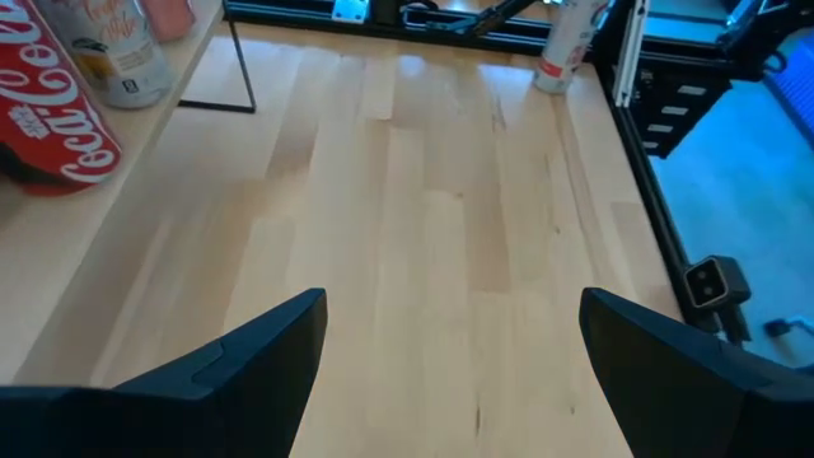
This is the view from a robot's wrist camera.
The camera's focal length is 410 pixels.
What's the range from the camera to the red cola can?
24.1 centimeters
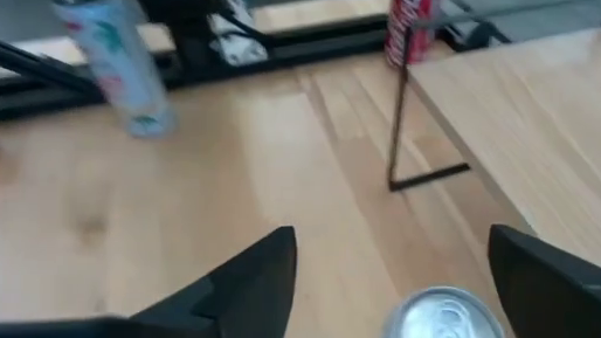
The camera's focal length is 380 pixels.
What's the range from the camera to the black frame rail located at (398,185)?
40.2 centimeters
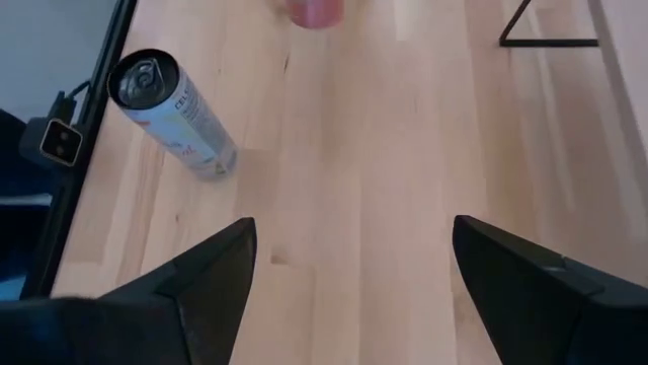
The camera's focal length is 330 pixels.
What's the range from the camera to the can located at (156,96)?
23.9 centimeters
